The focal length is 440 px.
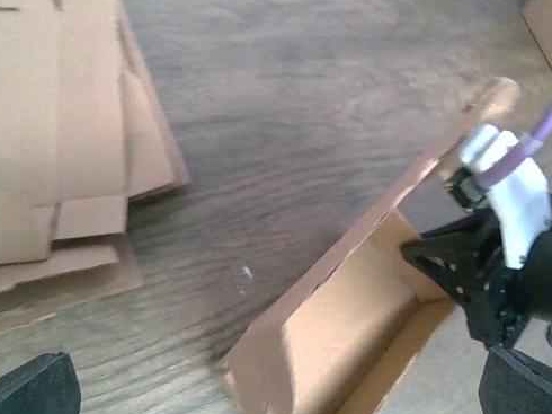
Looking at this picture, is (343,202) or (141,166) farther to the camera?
(343,202)

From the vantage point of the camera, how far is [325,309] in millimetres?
359

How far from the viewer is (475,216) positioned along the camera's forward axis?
0.30 meters

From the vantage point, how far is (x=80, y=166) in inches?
12.78

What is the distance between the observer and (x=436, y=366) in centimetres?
37.7

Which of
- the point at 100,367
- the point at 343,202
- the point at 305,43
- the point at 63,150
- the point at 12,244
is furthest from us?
the point at 305,43

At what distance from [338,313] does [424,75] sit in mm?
316

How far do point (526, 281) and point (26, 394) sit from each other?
10.84 inches

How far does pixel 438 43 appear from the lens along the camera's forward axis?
554 mm

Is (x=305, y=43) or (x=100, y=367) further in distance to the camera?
(x=305, y=43)

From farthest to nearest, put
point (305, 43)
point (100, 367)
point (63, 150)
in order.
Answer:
point (305, 43)
point (63, 150)
point (100, 367)

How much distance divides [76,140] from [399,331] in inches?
11.88

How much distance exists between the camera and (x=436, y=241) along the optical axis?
0.32 meters

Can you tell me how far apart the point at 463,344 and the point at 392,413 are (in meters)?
0.10

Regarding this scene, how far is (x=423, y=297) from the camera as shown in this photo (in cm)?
38.6

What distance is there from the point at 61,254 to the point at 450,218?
35.7 cm

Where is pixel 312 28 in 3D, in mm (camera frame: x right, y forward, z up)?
(41, 494, 198)

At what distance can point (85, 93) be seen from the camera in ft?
1.14

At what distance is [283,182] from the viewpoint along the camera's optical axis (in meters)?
0.40

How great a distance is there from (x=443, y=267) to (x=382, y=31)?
0.32m

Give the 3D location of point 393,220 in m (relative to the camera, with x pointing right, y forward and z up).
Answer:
(0.099, 0.373, -0.011)

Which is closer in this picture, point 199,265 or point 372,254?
point 199,265

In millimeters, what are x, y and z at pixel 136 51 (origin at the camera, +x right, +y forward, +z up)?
(-126, 401, 141)
